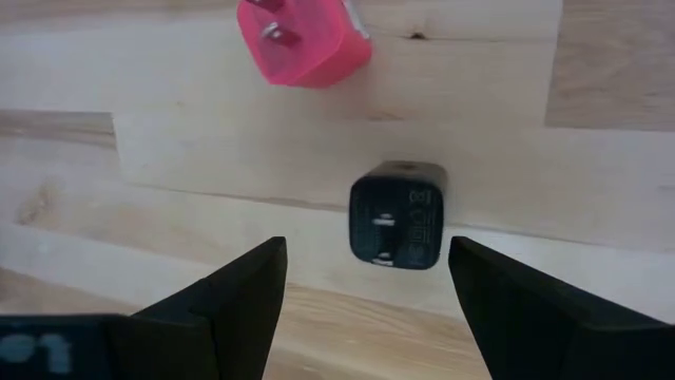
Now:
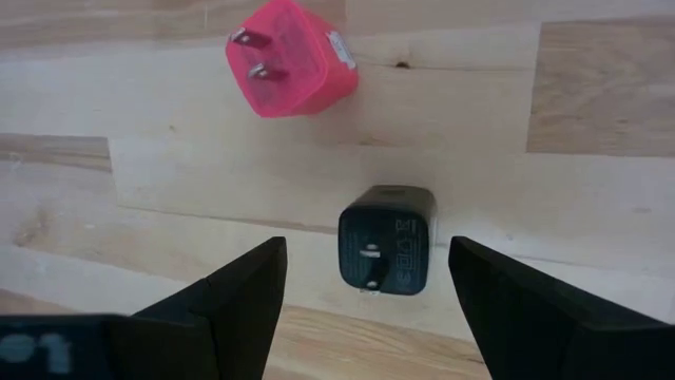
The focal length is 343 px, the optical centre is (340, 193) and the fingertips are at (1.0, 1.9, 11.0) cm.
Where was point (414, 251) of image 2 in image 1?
[427, 223]
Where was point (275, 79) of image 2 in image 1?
[288, 44]
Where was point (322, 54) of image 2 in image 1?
[336, 17]
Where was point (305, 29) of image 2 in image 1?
out of view
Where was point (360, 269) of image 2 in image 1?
[371, 241]
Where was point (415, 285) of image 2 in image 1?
[427, 259]
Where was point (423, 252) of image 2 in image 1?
[437, 224]
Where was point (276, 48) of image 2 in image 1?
[290, 10]
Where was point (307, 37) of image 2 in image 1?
[321, 0]
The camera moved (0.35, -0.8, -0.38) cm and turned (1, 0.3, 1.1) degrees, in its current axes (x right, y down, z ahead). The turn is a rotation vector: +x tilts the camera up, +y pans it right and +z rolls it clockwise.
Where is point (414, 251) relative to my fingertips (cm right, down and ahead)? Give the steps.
Match in image 1: (427, 223)
Lens distortion: small
With the camera's turn undone = (427, 223) rotated by (-1, -0.3, -1.1) degrees = (426, 227)
Shift in y = 227 - 251 = -24 px
Pixels from centre = 227 - 193 = 34 px
Depth = (focal length · move down - pixels from centre · move ahead) / shift = (343 · (-0.8) - 34 · (-0.38)) / (-24) = (-274.4 - (-12.92)) / (-24) = -261.48 / (-24) = 10.9 cm
Right of the camera = (x - centre x) · depth / focal length = (414 - 340) · 10.9 / 343 = 2.4 cm
Down from the camera = (y - centre y) · depth / focal length = (251 - 193) · 10.9 / 343 = 1.8 cm
Offset = (right, down, depth) - fingertips = (2.4, 1.8, 10.9) - (1.0, 1.9, 11.0) = (1.4, -0.1, -0.1) cm
Between the fingers? yes
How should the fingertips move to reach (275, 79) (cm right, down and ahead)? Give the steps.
Match in image 1: (288, 44)
Lens distortion: small
With the camera's turn undone = (288, 44) rotated by (-1, -0.3, -1.1) degrees = (284, 52)
Shift in y = 52 - 79 = -27 px
Pixels from centre = 52 - 193 = -141 px
Depth = (focal length · move down - pixels from centre · move ahead) / shift = (343 · (-0.8) - (-141) · (-0.38)) / (-27) = (-274.4 - 53.58) / (-27) = -327.98 / (-27) = 12.1 cm
Right of the camera = (x - centre x) · depth / focal length = (275 - 340) · 12.1 / 343 = -2.3 cm
Down from the camera = (y - centre y) · depth / focal length = (79 - 193) · 12.1 / 343 = -4.0 cm
Offset = (right, down, depth) - fingertips = (-2.3, -4.0, 12.1) - (1.0, 1.9, 11.0) = (-3.3, -5.9, 1.1) cm
Between the fingers? no
